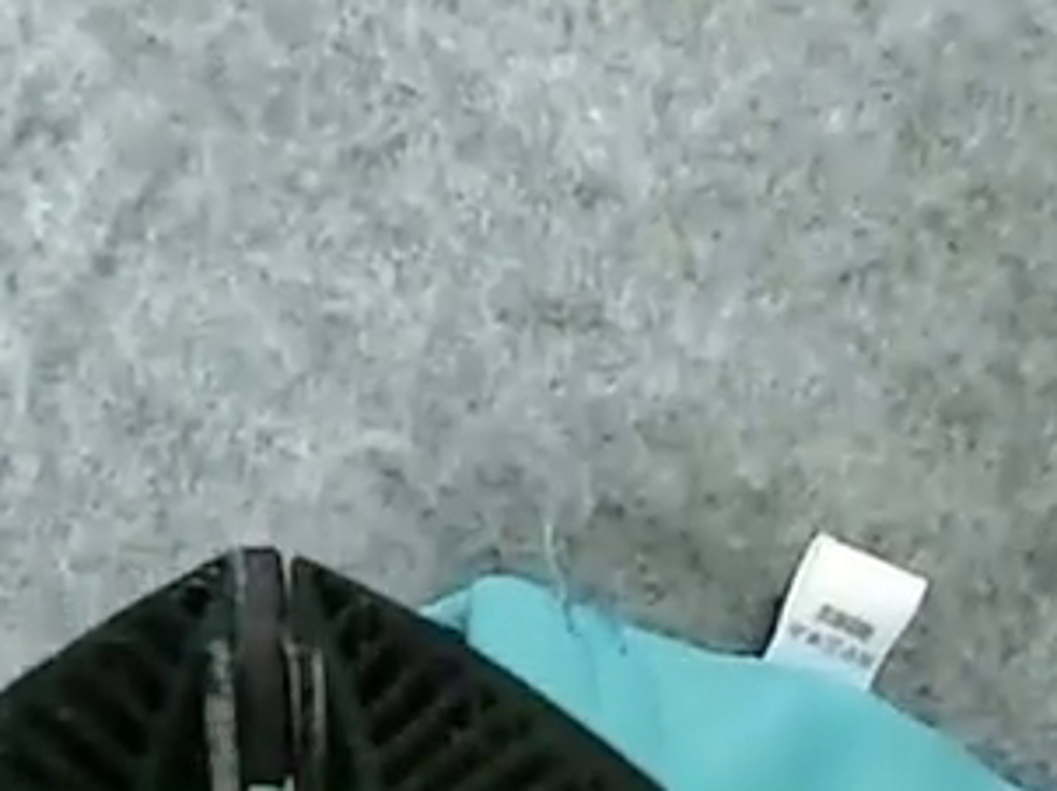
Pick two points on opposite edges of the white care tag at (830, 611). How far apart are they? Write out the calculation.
Physical span ≈ 1.3 cm
Edge pixels: (785, 591), (894, 640)
Span in pixels = √((894 - 785)² + (640 - 591)²) = 120 px
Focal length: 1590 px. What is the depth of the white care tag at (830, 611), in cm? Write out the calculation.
Depth = focal length · physical span / span in pixels = 1590 · 1.3 / 120 = 17.2 cm
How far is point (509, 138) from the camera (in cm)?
16.7
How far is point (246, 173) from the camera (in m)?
0.163
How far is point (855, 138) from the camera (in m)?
0.172
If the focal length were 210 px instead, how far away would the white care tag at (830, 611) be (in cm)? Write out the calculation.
Depth = focal length · physical span / span in pixels = 210 · 1.3 / 120 = 2.3 cm
